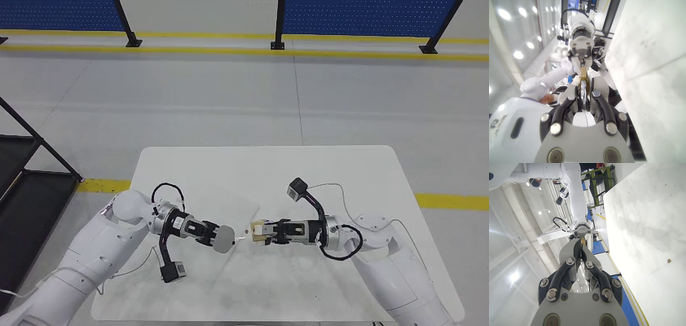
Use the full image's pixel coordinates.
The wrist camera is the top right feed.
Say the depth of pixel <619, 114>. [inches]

Roughly 2.9 inches from the viewpoint.

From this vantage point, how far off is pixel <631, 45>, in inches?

Its depth is about 12.0 inches.

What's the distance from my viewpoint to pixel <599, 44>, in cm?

It's about 217.5 centimetres away.

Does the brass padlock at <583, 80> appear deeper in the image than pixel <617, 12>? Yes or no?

No.

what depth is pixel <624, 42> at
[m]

Pixel <624, 42> sits about 0.353 metres away.

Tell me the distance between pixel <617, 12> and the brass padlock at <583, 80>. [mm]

roughly 1237 millimetres

